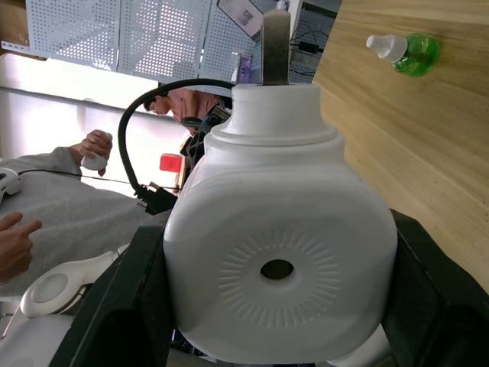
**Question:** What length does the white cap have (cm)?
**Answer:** approximately 4.3 cm

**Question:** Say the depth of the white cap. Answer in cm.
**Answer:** approximately 33.4 cm

